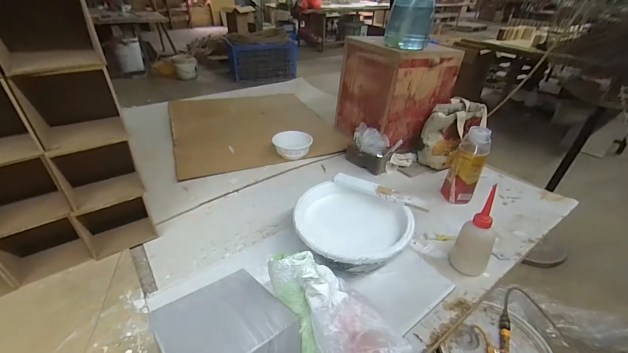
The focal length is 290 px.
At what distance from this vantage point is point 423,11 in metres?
0.75

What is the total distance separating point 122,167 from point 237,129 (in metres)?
0.49

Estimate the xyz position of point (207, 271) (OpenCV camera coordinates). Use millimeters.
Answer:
(-197, 177, 537)

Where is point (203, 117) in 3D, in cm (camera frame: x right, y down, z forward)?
(-40.9, -21.7, 108.5)

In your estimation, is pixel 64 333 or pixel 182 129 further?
pixel 182 129

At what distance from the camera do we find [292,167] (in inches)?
32.18

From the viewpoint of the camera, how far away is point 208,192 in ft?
2.36

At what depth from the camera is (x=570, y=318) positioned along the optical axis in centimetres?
114.6

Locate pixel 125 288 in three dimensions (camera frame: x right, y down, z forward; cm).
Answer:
(-32.3, 19.2, 49.7)

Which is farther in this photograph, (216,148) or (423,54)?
(216,148)

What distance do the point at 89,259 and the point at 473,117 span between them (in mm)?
956

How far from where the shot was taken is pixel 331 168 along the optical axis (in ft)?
2.77

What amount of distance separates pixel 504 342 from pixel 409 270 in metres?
0.55

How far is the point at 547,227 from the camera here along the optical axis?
65.1 cm

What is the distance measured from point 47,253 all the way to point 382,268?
0.64 meters

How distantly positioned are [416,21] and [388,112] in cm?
23.5

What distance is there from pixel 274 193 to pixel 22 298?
0.49m

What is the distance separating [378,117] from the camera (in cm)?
86.6

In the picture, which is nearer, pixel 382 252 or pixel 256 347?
pixel 256 347

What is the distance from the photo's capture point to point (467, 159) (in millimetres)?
681

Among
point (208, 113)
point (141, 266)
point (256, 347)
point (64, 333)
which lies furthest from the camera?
point (208, 113)

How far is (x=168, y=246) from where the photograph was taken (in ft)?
1.92

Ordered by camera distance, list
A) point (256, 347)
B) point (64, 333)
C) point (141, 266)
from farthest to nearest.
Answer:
point (141, 266) → point (64, 333) → point (256, 347)
